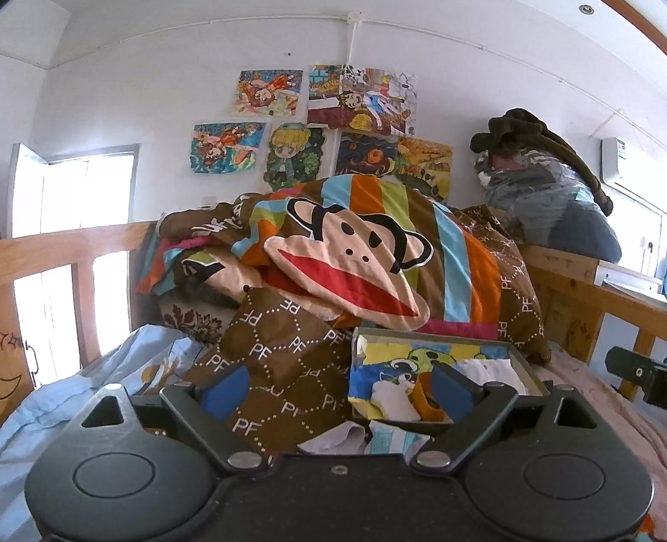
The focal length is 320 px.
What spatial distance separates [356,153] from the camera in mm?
1401

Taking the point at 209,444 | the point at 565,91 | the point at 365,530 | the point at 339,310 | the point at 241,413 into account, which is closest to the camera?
the point at 365,530

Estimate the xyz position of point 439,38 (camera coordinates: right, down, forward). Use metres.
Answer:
(0.536, -1.213, 1.277)

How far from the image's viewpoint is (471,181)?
1386mm

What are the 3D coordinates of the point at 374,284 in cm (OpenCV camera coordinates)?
(8.1, 2.8, 63.9)

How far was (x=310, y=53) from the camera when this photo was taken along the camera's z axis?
132.9 centimetres

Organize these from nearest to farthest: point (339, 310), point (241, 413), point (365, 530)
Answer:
1. point (365, 530)
2. point (241, 413)
3. point (339, 310)

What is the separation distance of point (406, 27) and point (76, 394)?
1860 mm

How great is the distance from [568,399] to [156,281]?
0.674m

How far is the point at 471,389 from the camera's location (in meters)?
0.103

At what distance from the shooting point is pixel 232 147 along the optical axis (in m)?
1.420

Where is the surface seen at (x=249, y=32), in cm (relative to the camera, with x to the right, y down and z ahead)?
(-44.9, -126.8, 131.5)

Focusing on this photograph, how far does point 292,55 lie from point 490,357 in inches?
61.05

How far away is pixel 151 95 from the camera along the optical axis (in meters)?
1.387

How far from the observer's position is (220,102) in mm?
1387

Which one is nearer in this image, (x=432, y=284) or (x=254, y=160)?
(x=432, y=284)

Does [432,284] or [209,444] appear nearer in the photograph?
[209,444]

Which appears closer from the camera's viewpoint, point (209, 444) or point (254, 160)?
point (209, 444)

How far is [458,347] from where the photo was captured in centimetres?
62.8

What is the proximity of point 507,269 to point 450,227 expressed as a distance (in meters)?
0.177

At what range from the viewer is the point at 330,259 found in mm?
635

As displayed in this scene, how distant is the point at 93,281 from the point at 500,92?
1802 mm

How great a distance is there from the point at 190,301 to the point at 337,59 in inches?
52.88
